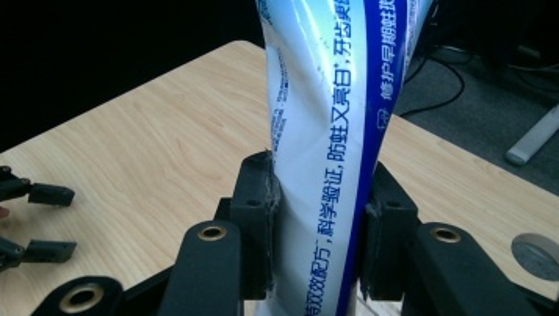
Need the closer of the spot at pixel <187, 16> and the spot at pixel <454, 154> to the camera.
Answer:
The spot at pixel <454, 154>.
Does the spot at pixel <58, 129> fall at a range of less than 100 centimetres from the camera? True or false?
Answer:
True.
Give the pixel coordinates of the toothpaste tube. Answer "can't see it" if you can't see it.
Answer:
<334, 138>
